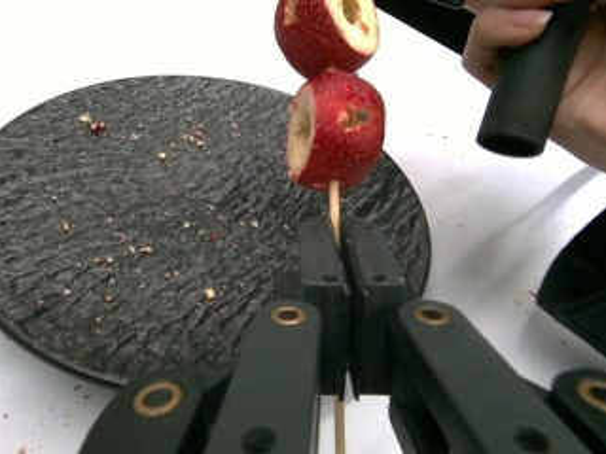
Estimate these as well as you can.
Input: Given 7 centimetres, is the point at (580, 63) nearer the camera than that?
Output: nope
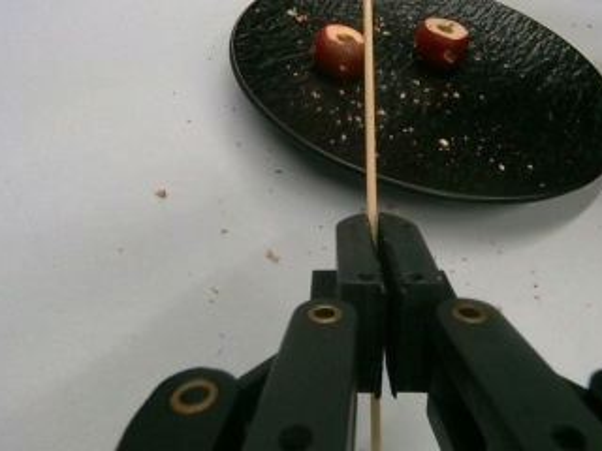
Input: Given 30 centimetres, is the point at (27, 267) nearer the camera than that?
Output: yep
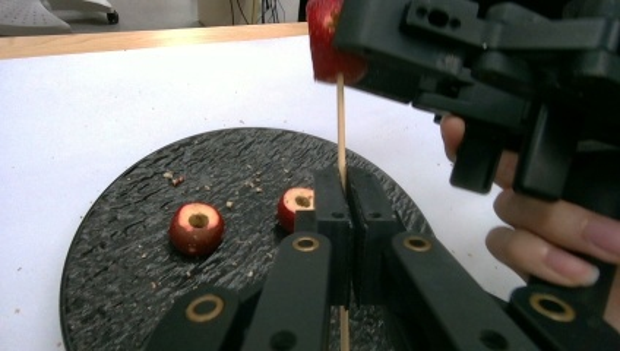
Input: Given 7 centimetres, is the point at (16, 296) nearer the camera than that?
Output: nope
